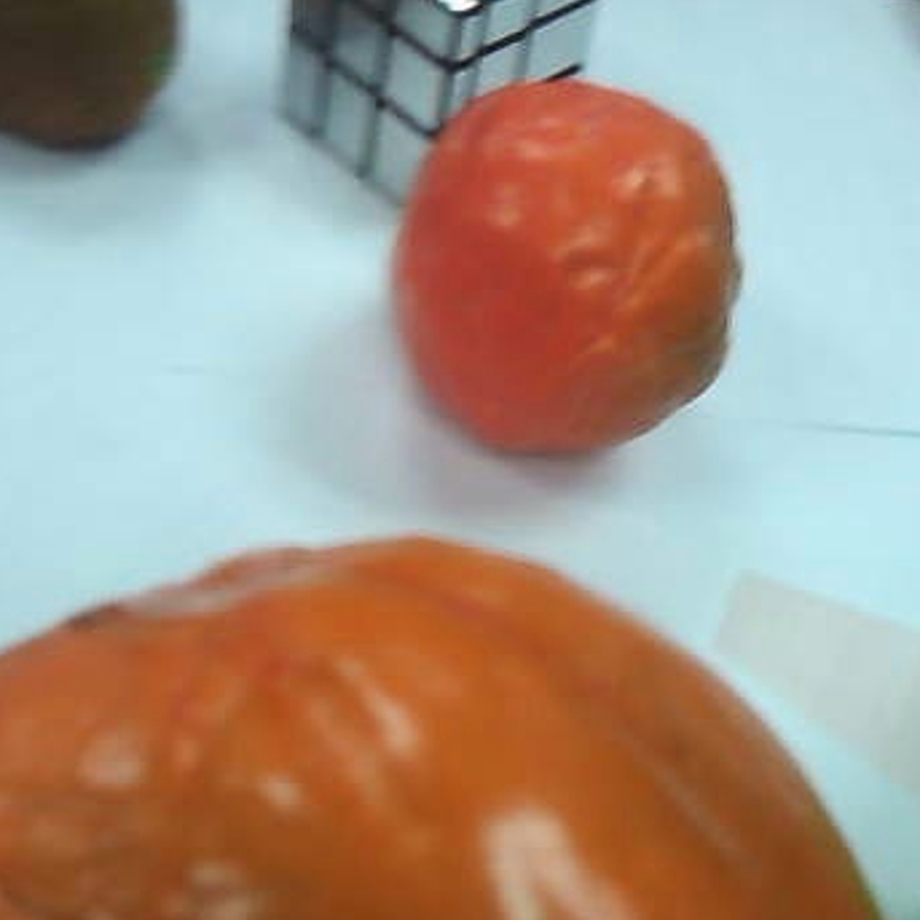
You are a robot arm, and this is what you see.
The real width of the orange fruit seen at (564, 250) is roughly 6.8 centimeters.
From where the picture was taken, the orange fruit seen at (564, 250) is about 22.7 centimeters away.
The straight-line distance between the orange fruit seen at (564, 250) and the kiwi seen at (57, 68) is 14.6 centimeters.
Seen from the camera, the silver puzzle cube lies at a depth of 30.0 centimeters.
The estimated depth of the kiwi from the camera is 29.1 centimeters.
